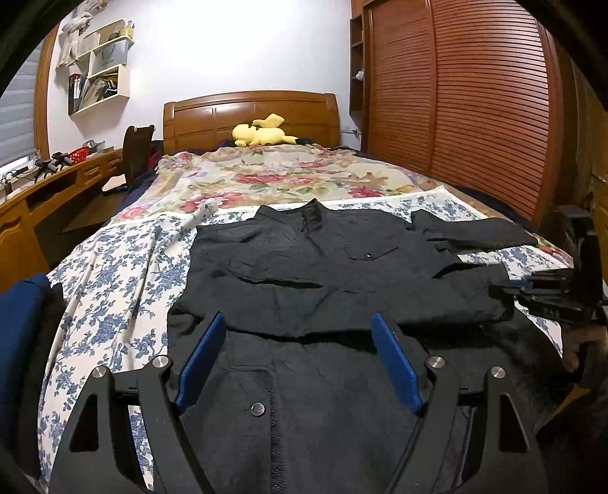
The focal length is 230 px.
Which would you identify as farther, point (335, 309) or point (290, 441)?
point (335, 309)

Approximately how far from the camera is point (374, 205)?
675 millimetres

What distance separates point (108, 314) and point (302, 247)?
376 mm

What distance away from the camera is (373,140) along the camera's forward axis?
1.510m

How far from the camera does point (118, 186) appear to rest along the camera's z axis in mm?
1085

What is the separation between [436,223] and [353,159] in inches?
36.56

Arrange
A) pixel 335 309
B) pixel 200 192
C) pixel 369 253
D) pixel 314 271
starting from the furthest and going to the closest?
1. pixel 200 192
2. pixel 369 253
3. pixel 314 271
4. pixel 335 309

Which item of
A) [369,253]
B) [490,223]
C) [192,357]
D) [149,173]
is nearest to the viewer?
[192,357]

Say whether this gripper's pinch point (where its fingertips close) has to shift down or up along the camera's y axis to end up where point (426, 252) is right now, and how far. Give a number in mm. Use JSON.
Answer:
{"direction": "up", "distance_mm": 43}

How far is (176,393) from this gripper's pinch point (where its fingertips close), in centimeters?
8.2

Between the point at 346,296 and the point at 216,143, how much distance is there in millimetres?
1662

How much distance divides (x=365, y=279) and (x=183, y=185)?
0.860m

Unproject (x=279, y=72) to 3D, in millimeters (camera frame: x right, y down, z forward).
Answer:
(-152, -1494, 1468)

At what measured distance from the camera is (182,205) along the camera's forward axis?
26.93 inches

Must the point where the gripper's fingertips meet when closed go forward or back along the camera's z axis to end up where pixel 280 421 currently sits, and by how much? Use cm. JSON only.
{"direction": "forward", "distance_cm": 3.5}

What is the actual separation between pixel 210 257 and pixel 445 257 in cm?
44.4

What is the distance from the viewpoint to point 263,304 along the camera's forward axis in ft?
0.999

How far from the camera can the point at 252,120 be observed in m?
1.541

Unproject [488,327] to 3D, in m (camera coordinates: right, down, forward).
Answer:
(0.255, 0.095, 0.227)

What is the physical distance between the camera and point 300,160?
134.5 cm

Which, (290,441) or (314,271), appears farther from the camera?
(314,271)

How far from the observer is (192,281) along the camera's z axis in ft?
1.079

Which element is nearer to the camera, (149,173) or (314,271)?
(314,271)

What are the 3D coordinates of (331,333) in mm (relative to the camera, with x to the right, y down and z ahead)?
(38, 88, 256)

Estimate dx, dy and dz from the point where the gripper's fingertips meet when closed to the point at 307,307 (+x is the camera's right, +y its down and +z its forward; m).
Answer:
(0.012, 0.031, 0.169)

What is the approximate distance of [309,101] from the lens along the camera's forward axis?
161.9 centimetres

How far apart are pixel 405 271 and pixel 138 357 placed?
43.5 cm
